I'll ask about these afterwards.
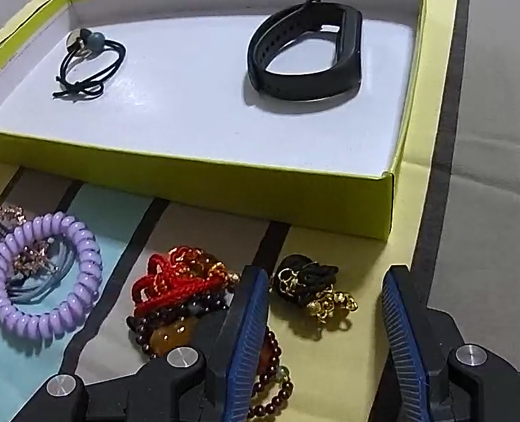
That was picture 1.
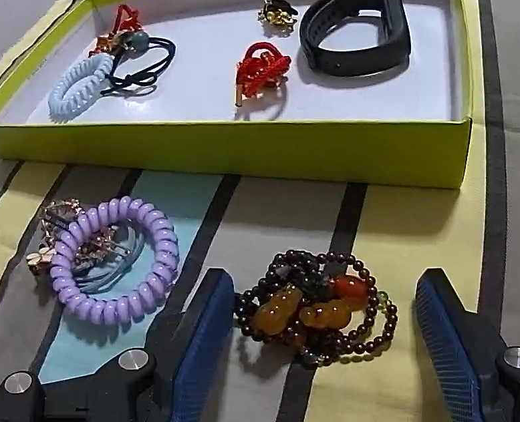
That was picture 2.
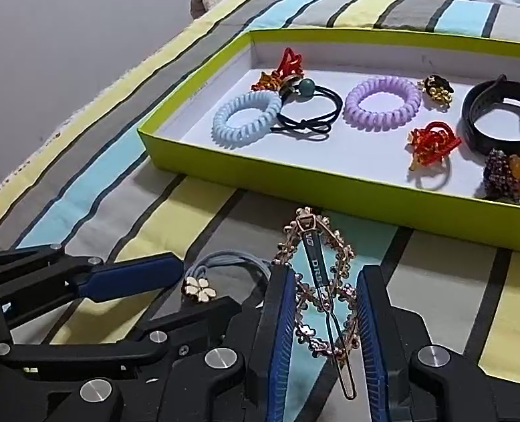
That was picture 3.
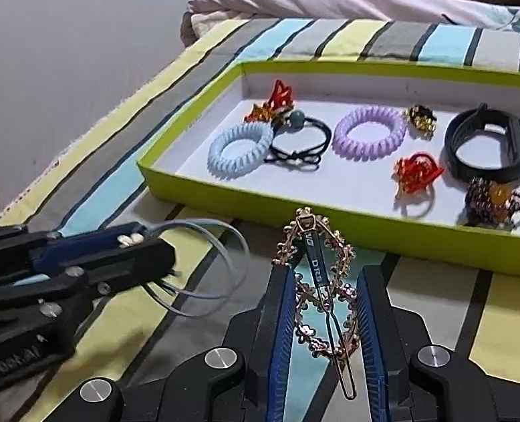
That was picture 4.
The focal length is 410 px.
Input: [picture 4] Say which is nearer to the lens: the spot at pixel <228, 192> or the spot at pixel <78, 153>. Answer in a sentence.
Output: Between the spot at pixel <228, 192> and the spot at pixel <78, 153>, the one more in the foreground is the spot at pixel <228, 192>.
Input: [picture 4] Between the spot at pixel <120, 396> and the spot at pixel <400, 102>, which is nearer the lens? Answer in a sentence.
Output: Between the spot at pixel <120, 396> and the spot at pixel <400, 102>, the nearer to the camera turns out to be the spot at pixel <120, 396>.
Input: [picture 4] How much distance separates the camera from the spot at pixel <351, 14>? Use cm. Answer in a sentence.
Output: The spot at pixel <351, 14> lies at roughly 59.4cm from the camera.
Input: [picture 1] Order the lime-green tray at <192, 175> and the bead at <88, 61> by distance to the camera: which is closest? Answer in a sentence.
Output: Comparing how far the lime-green tray at <192, 175> and the bead at <88, 61> are from the camera, the nearer is the lime-green tray.
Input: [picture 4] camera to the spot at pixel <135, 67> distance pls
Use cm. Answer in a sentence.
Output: From where the picture was taken, the spot at pixel <135, 67> is about 138.1cm away.
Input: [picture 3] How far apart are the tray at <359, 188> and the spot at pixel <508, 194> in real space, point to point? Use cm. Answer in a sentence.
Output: As the crow flies, the tray at <359, 188> to the spot at pixel <508, 194> is 7.6cm.
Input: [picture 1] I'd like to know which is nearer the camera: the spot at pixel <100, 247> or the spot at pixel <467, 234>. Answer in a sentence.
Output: Between the spot at pixel <100, 247> and the spot at pixel <467, 234>, the lens is nearest to the spot at pixel <467, 234>.
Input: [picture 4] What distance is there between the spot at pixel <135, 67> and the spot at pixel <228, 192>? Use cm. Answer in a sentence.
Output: The segment joining the spot at pixel <135, 67> and the spot at pixel <228, 192> has a length of 131.3cm.
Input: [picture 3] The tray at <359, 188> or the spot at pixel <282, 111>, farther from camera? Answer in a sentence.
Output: Between the spot at pixel <282, 111> and the tray at <359, 188>, the one that lies farther from the camera is the spot at pixel <282, 111>.
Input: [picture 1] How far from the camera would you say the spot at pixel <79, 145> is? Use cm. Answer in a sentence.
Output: The spot at pixel <79, 145> appears at a camera distance of 14.8cm.
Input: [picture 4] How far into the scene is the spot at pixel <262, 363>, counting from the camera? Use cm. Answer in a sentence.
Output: The distance between the lens and the spot at pixel <262, 363> is 8.3cm.
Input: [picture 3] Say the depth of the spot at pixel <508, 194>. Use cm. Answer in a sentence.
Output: The depth of the spot at pixel <508, 194> is 17.6cm.
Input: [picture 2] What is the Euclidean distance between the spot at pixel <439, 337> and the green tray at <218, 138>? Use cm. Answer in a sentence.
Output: Going straight from the spot at pixel <439, 337> to the green tray at <218, 138> covers 10.1cm.
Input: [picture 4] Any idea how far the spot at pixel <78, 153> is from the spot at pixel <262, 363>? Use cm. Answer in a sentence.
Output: Between the spot at pixel <78, 153> and the spot at pixel <262, 363>, the distance is 38.6cm.
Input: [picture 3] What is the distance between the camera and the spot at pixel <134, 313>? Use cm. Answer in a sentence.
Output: The depth of the spot at pixel <134, 313> is 21.7cm.
